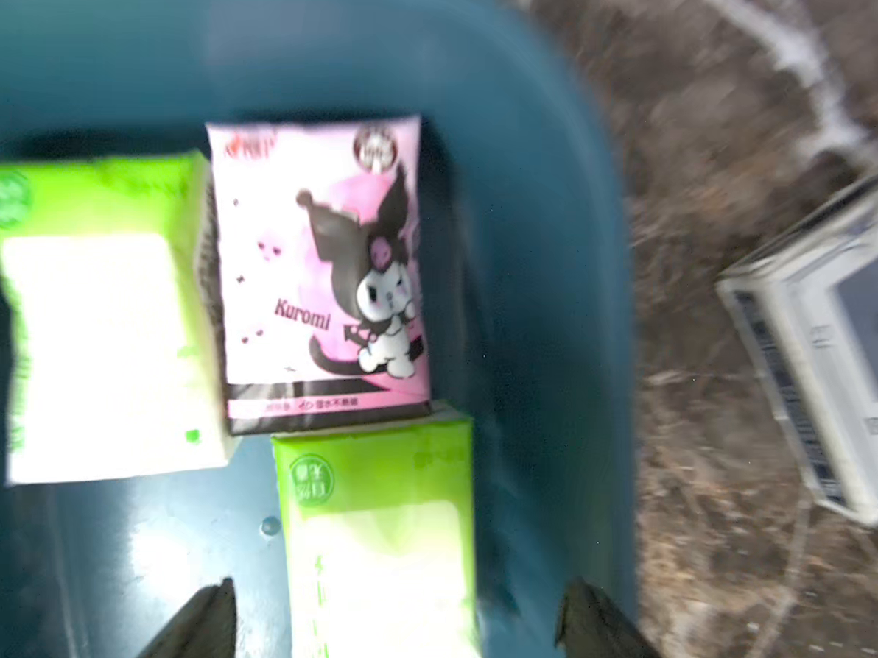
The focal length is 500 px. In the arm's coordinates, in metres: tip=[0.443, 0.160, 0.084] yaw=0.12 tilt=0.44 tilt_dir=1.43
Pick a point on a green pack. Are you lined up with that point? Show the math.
Green pack: pixel (97, 226)
Spot straight below the gripper: (379, 525)
Offset right in the image ≈ -0.065 m
Offset up in the image ≈ 0.069 m
Image right, in the arm's axes = (cos(yaw), sin(yaw)) = (cos(0.12), sin(0.12)) = (0.993, 0.120)
Image up, in the arm's axes = (-sin(yaw), cos(yaw)) = (-0.120, 0.993)
Move = offset right × image right + offset up × image up = -0.065 × (0.993, 0.120) + 0.069 × (-0.120, 0.993) = (-0.073, 0.061) m
Target = tip + move = (0.443, 0.160) + (-0.073, 0.061) = (0.370, 0.221) m
Distance to move = √((-0.073)² + 0.061²) = 0.095 m
Lined up (within 0.02 m)? 0.095 ≥ 0.02, so no
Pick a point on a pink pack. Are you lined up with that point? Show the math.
Pink pack: pixel (318, 189)
Spot straight below the gripper: (379, 525)
Offset right in the image ≈ -0.016 m
Offset up in the image ≈ 0.078 m
Image right, in the arm's axes = (cos(yaw), sin(yaw)) = (cos(0.12), sin(0.12)) = (0.993, 0.120)
Image up, in the arm's axes = (-sin(yaw), cos(yaw)) = (-0.120, 0.993)
Move = offset right × image right + offset up × image up = -0.016 × (0.993, 0.120) + 0.078 × (-0.120, 0.993) = (-0.025, 0.076) m
Target = tip + move = (0.443, 0.160) + (-0.025, 0.076) = (0.418, 0.236) m
Distance to move = √((-0.025)² + 0.076²) = 0.080 m
Lined up (within 0.02 m)? 0.080 ≥ 0.02, so no
